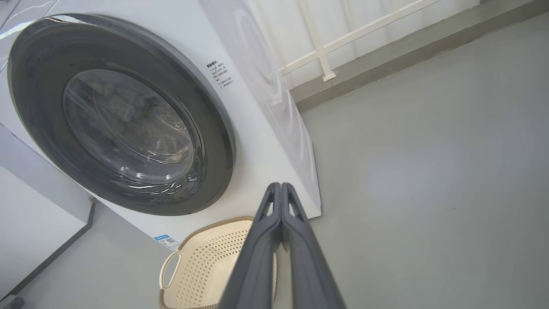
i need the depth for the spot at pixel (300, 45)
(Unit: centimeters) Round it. Roughly 106cm.
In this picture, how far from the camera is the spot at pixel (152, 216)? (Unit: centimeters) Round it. Roughly 62cm.
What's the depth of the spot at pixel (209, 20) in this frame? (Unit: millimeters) Roughly 319mm.
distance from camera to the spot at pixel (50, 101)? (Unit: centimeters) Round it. Roughly 41cm.
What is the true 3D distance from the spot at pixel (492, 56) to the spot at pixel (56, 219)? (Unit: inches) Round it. Roughly 96in.
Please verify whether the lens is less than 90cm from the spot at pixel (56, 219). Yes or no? No.
